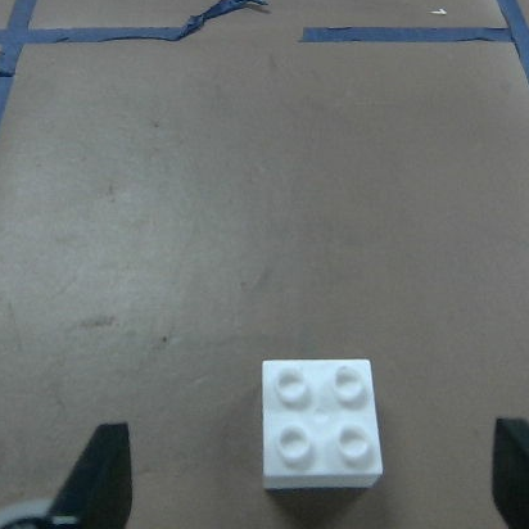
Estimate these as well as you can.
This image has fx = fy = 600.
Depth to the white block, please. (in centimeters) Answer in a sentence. The white block lies at roughly 16 centimetres from the camera.
